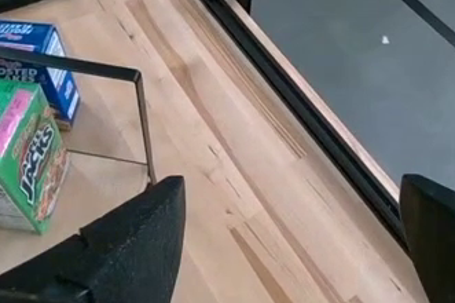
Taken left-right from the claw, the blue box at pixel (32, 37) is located 21.3cm to the left.
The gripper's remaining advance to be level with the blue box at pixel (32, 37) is 30.6cm.
